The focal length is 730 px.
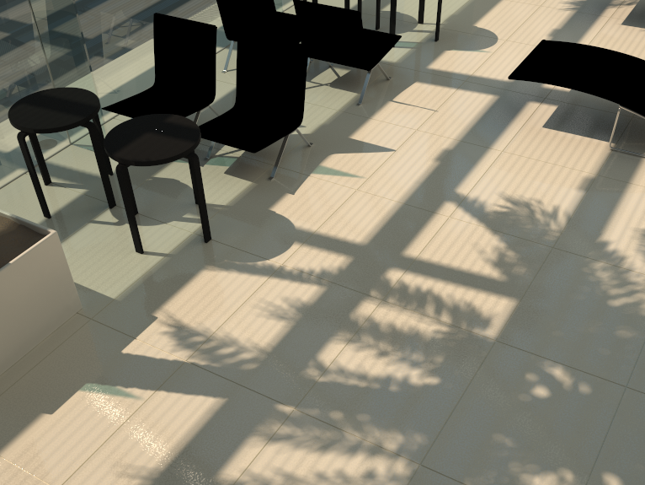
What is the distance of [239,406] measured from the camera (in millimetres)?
4298

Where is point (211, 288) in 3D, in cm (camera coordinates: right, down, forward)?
(-78, 33, 519)

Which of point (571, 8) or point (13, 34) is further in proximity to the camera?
point (571, 8)

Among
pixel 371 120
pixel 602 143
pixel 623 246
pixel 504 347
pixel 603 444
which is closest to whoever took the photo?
pixel 603 444

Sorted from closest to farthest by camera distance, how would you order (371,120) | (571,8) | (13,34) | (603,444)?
(603,444) → (13,34) → (371,120) → (571,8)

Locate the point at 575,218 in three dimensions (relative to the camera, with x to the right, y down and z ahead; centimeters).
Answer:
(194, -17, 577)

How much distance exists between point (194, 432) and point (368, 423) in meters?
1.02

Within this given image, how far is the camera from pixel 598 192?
6.05 metres

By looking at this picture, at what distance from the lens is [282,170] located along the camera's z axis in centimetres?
645

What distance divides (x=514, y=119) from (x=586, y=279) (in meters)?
2.34

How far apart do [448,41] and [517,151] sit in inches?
94.6

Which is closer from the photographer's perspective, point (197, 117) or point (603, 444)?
point (603, 444)

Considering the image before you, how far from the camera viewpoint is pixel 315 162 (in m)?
6.55

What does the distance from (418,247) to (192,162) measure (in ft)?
5.72

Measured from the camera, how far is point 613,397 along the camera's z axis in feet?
14.1

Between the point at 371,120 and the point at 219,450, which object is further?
the point at 371,120

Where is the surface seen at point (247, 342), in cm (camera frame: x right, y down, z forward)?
(-49, 65, 474)

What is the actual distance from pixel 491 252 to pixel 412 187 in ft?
3.36

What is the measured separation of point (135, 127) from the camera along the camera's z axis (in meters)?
5.48

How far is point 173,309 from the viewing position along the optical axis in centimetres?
502

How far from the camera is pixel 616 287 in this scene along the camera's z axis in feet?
16.7

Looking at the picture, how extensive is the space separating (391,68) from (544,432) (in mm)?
4890

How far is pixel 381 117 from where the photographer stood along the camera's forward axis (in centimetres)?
717
